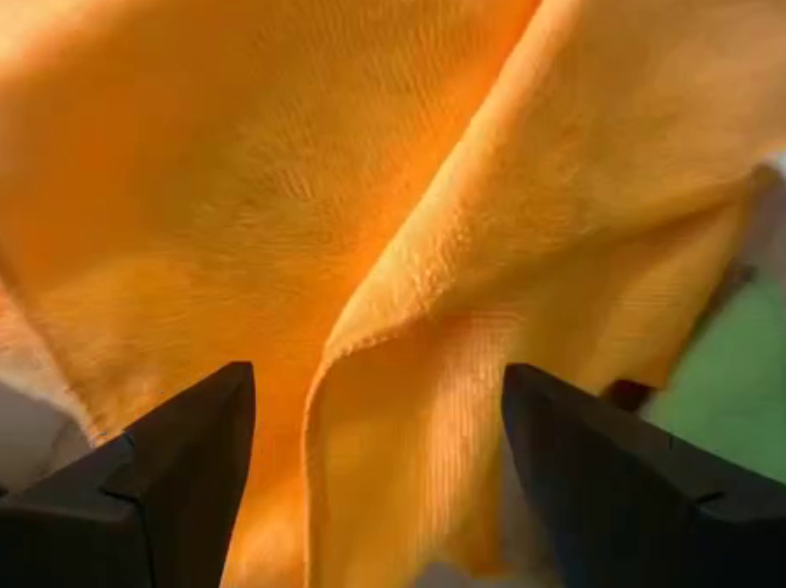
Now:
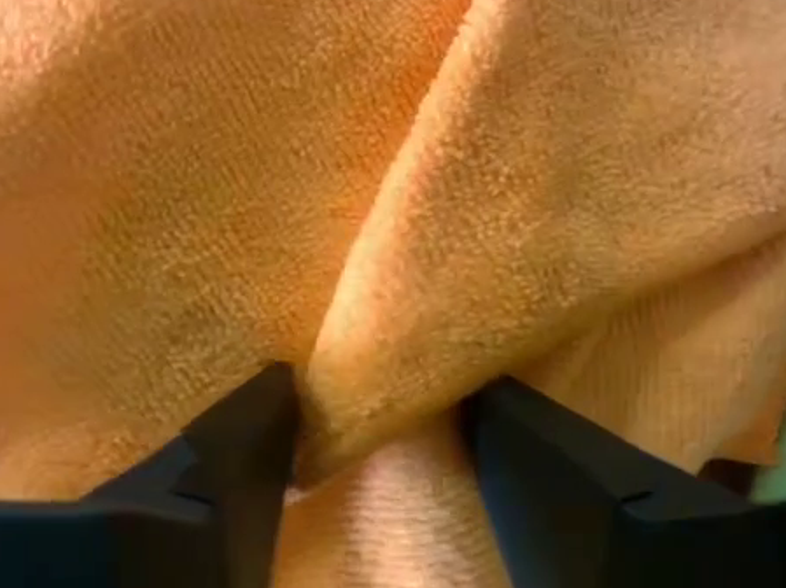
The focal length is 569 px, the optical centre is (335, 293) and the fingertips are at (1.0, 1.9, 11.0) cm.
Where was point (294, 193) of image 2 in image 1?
[360, 104]
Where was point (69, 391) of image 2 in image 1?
[160, 223]
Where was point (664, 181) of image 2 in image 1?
[657, 151]
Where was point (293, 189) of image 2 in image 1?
[359, 101]
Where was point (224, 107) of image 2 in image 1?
[321, 25]
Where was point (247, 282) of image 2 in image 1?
[310, 167]
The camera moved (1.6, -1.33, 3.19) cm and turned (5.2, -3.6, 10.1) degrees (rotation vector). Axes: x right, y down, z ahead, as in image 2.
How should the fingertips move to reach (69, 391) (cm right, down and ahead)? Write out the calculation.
In image 1: (160, 223)
Lens distortion: small
With the camera's turn undone = (160, 223) rotated by (-5.2, 3.6, -10.1) degrees = (194, 303)
Shift in x = 194 - 69 = 125 px
Pixels from centre = 194 - 335 = -141 px
Depth = (focal length * move right - pixels from centre * move ahead) / shift = (569 * 1.6 - (-141) * 3.19) / 125 = (910.4 - (-449.79)) / 125 = 1360.19 / 125 = 10.9 cm
Right of the camera = (x - centre x) * depth / focal length = (69 - 335) * 10.9 / 569 = -5.1 cm
Down from the camera = (y - centre y) * depth / focal length = (391 - 293) * 10.9 / 569 = 1.9 cm
From the fingertips = (right, down, depth) - fingertips = (-5.1, 1.9, 10.9) - (1.0, 1.9, 11.0) = (-6.1, 0.0, -0.1) cm
Between the fingers? no
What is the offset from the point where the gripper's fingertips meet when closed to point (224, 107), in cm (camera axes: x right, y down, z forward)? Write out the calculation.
In image 1: (321, 25)
Lens distortion: small
With the camera's turn undone = (321, 25) rotated by (-5.2, 3.6, -10.1) degrees = (316, 89)
Shift in x = 316 - 224 = 92 px
Pixels from centre = 316 - 335 = -19 px
Depth = (focal length * move right - pixels from centre * move ahead) / shift = (569 * 1.6 - (-19) * 3.19) / 92 = (910.4 - (-60.61)) / 92 = 971.01 / 92 = 10.6 cm
Right of the camera = (x - centre x) * depth / focal length = (224 - 335) * 10.6 / 569 = -2.1 cm
Down from the camera = (y - centre y) * depth / focal length = (107 - 293) * 10.6 / 569 = -3.5 cm
From the fingertips = (right, down, depth) - fingertips = (-2.1, -3.5, 10.6) - (1.0, 1.9, 11.0) = (-3.1, -5.4, -0.4) cm
Between the fingers? no
